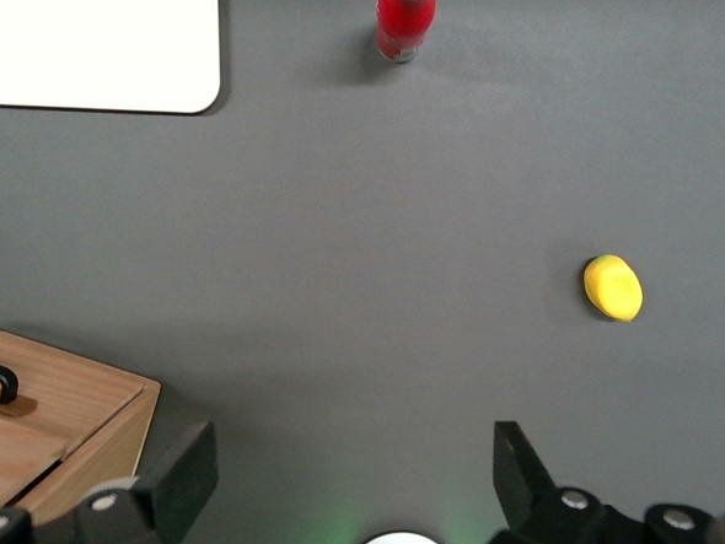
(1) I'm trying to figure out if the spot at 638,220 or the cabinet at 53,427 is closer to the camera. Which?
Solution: The cabinet at 53,427
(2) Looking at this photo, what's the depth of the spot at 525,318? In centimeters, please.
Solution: 58.7 cm
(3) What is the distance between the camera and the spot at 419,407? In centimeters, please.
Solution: 61.1 cm
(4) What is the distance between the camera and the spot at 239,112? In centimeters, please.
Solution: 53.8 cm
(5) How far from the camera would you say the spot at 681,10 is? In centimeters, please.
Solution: 51.2 cm
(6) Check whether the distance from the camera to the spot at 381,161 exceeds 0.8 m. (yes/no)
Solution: No
